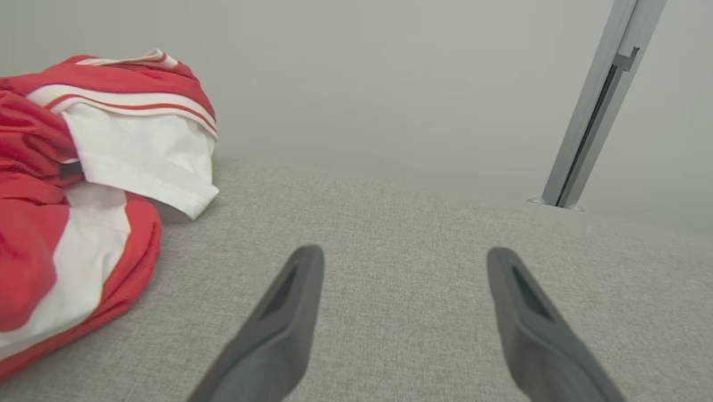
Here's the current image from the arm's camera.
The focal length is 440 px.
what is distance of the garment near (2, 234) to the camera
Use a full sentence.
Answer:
From where the picture was taken, the garment near (2, 234) is about 20.7 centimeters away.
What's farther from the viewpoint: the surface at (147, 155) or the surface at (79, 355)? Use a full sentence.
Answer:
Of the surface at (147, 155) and the surface at (79, 355), the camera is farther from the surface at (147, 155).
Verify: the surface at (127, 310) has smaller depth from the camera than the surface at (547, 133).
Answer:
Yes.
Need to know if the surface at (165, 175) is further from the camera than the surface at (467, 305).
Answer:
Yes.
